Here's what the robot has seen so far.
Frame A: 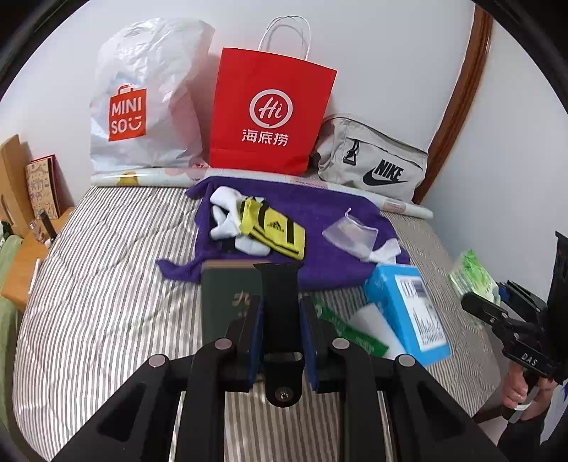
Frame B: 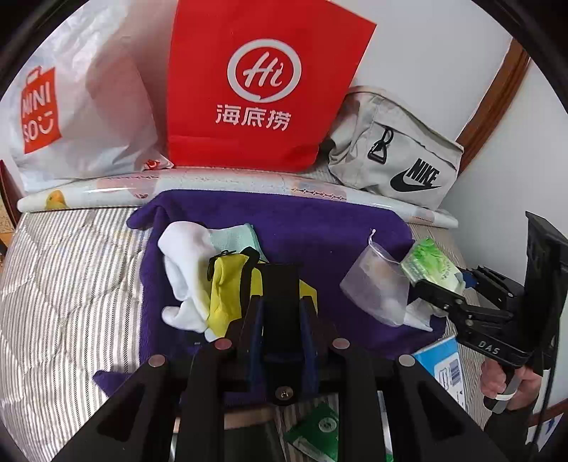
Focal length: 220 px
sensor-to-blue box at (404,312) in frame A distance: 23 centimetres
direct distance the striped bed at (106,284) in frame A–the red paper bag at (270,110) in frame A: 41 centimetres
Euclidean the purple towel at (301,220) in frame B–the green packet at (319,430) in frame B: 24 centimetres
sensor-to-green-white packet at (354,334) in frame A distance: 22 centimetres
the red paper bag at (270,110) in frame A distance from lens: 37 centimetres
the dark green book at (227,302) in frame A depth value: 19 centimetres
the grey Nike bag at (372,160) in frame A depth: 46 centimetres
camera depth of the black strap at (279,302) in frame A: 12 centimetres
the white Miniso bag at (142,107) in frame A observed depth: 26 centimetres
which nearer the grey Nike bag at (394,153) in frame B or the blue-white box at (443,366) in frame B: the blue-white box
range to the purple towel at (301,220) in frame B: 27 centimetres
